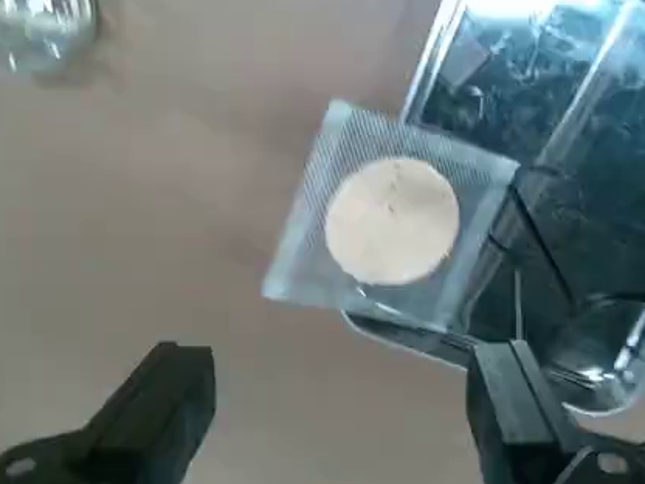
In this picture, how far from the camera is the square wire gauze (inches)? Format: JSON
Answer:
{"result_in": 14.2}
